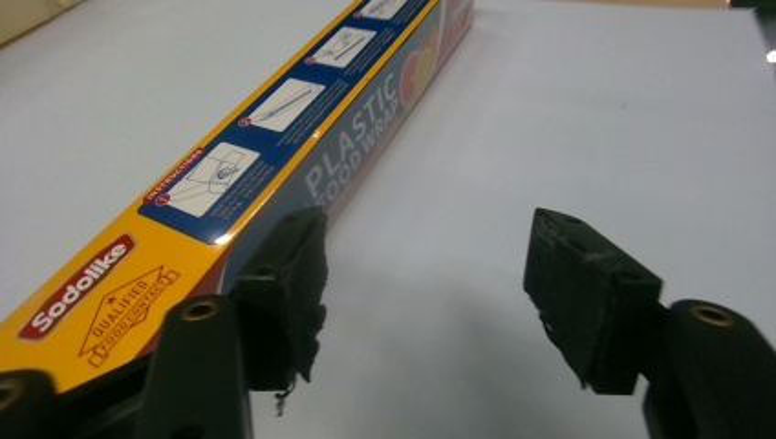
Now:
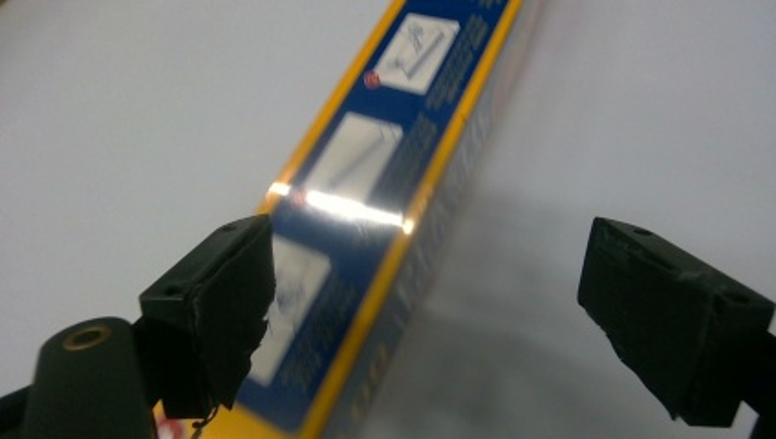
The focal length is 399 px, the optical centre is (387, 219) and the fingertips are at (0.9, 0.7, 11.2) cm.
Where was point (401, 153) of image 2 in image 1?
[321, 98]
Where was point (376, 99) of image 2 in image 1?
[310, 70]
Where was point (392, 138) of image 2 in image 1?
[318, 90]
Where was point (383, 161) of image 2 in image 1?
[308, 103]
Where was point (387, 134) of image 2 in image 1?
[314, 88]
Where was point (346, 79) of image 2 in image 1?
[292, 60]
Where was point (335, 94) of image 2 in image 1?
[282, 67]
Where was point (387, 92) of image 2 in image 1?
[318, 67]
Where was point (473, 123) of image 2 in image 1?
[378, 87]
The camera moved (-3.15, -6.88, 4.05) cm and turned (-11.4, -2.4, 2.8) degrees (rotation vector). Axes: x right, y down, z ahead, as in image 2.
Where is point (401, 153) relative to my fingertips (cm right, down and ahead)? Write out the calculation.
In image 1: (321, 98)
Lens distortion: small
Corrected for the turn = (321, 98) rotated by (11.4, 2.4, -2.8) degrees = (325, 9)
Disparity in y = 9 - 153 = -144 px
Pixels from centre = 9 - 219 = -210 px
Depth = (focal length · move down - pixels from centre · move ahead) / disparity = (399 · (-6.88) - (-210) · 4.05) / (-144) = (-2745.12 - (-850.5)) / (-144) = -1894.62 / (-144) = 13.2 cm
Right of the camera = (x - centre x) · depth / focal length = (401 - 387) · 13.2 / 399 = 0.5 cm
Down from the camera = (y - centre y) · depth / focal length = (153 - 219) · 13.2 / 399 = -2.2 cm
From the fingertips = (right, down, depth) - fingertips = (0.5, -2.2, 13.2) - (0.9, 0.7, 11.2) = (-0.4, -2.9, 2.0) cm
If I closed now, would that point be between the fingertips? no
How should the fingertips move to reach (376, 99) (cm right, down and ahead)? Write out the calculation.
In image 1: (310, 70)
Lens distortion: small
Corrected for the turn = (310, 70) rotated by (11.4, 2.4, -2.8) degrees = (310, -23)
Disparity in y = -23 - 99 = -122 px
Pixels from centre = -23 - 219 = -242 px
Depth = (focal length · move down - pixels from centre · move ahead) / disparity = (399 · (-6.88) - (-242) · 4.05) / (-122) = (-2745.12 - (-980.1)) / (-122) = -1765.02 / (-122) = 14.5 cm
Right of the camera = (x - centre x) · depth / focal length = (376 - 387) · 14.5 / 399 = -0.4 cm
Down from the camera = (y - centre y) · depth / focal length = (99 - 219) · 14.5 / 399 = -4.4 cm
From the fingertips = (right, down, depth) - fingertips = (-0.4, -4.4, 14.5) - (0.9, 0.7, 11.2) = (-1.3, -5.1, 3.3) cm
If I closed now, would that point be between the fingertips? no
